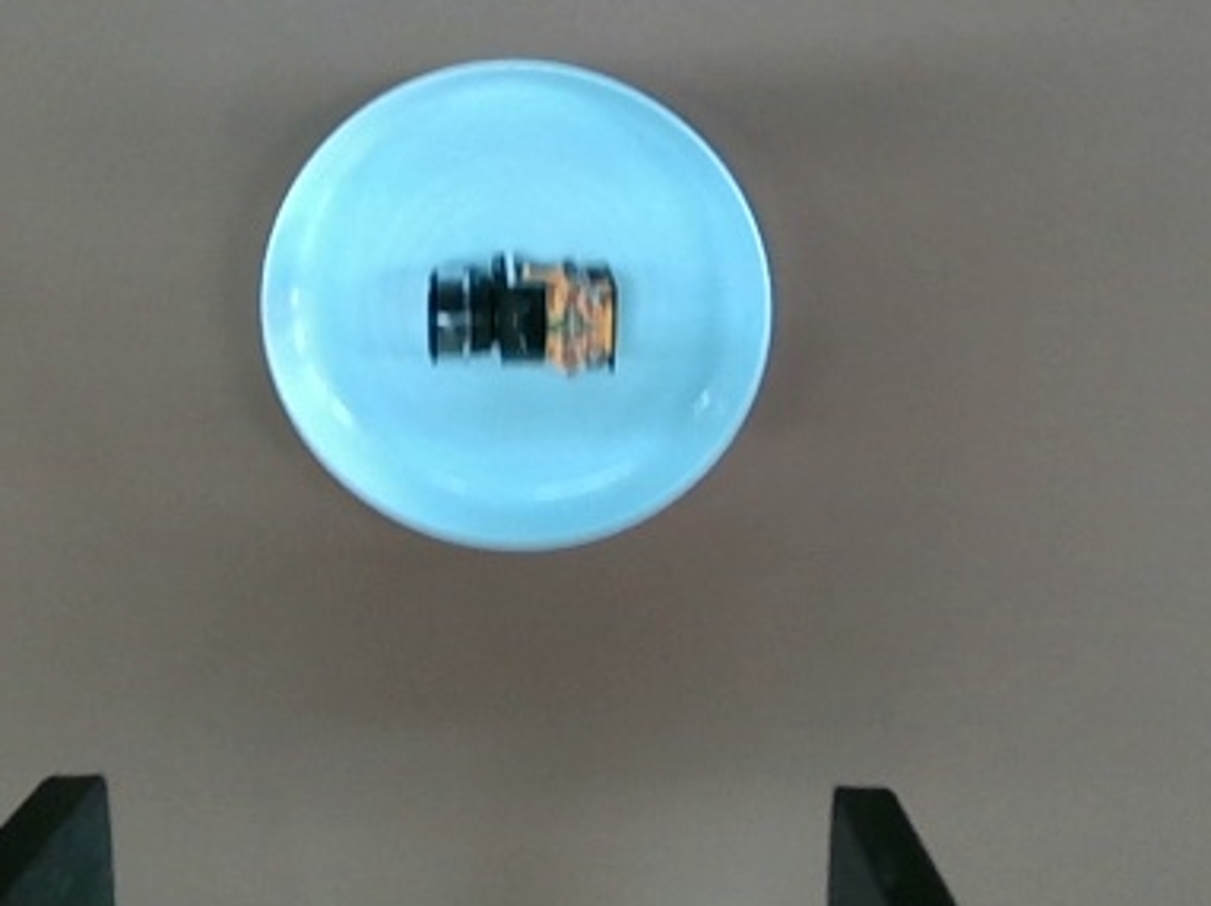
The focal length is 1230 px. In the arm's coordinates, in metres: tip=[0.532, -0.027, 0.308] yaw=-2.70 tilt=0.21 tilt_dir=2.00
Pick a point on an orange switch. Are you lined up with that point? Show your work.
Orange switch: at (531, 318)
Where the gripper would land: (524, 274)
Error right in the picture ≈ 0.002 m
Error up in the picture ≈ -0.014 m
Picture right, in the arm's axes = (cos(yaw), sin(yaw)) = (cos(-2.70), sin(-2.70)) = (-0.904, -0.427)
Picture up, in the arm's axes = (-sin(yaw), cos(yaw)) = (0.427, -0.904)
Move = error right · picture right + error up · picture up = 0.002 · (-0.904, -0.427) + (-0.014) · (0.427, -0.904) = (-0.008, 0.012) m
Goal = tip + move = (0.532, -0.027) + (-0.008, 0.012) = (0.524, -0.015) m
Length of the move = √((-0.008)² + 0.012²) = 0.014 m
Lined up (within 0.02 m)? 0.014 < 0.02, so yes
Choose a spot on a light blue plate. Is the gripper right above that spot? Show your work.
Light blue plate: at (366, 210)
Where the gripper would land: (524, 274)
Error right in the picture ≈ -0.058 m
Error up in the picture ≈ 0.020 m
Picture right, in the arm's axes = (cos(yaw), sin(yaw)) = (cos(-2.70), sin(-2.70)) = (-0.904, -0.427)
Picture up, in the arm's axes = (-sin(yaw), cos(yaw)) = (0.427, -0.904)
Move = error right · picture right + error up · picture up = -0.058 · (-0.904, -0.427) + 0.020 · (0.427, -0.904) = (0.061, 0.007) m
Goal = tip + move = (0.532, -0.027) + (0.061, 0.007) = (0.593, -0.020) m
Length of the move = √(0.061² + 0.007²) = 0.061 m
Lined up (within 0.02 m)? 0.061 ≥ 0.02, so no
